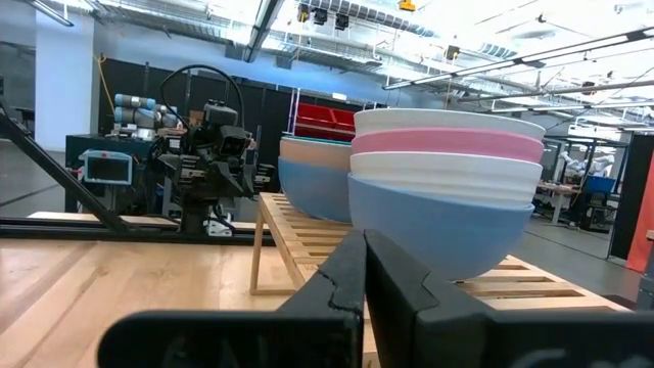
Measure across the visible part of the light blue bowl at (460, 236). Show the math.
Physical size ≈ 12.2 cm
Endpoints: (352, 220), (515, 246)
Apparent size = √((515 − 352)² + (246 − 220)²) = 165 px
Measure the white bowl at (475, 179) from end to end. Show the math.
Physical size ≈ 13.1 cm
Endpoints: (351, 166), (535, 186)
Apparent size = √((535 − 351)² + (186 − 166)²) = 185 px
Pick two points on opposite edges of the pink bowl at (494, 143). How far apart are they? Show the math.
Physical size ≈ 13.1 cm
Endpoints: (355, 138), (543, 147)
Apparent size = √((543 − 355)² + (147 − 138)²) = 188 px
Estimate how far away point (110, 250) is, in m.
0.625
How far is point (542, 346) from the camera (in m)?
0.035
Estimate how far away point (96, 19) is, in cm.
501.4
